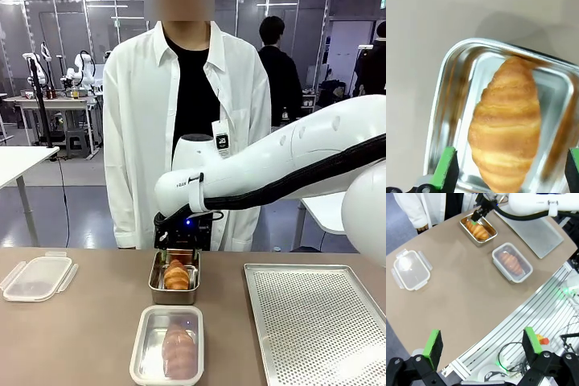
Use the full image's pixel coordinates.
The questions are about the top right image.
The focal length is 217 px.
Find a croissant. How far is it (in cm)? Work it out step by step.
Location: (504, 126)
Edge pixels: (472, 116), (539, 136)
Span in pixels = sqrt((539 - 472)^2 + (136 - 116)^2) = 70 px
Real span ≈ 6.3 cm
Distance = focal length * real span / span in pixels = 217 * 6.3 / 70 = 19.5 cm
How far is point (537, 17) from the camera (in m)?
0.200
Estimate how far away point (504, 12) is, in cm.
20.1
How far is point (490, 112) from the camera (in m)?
0.184
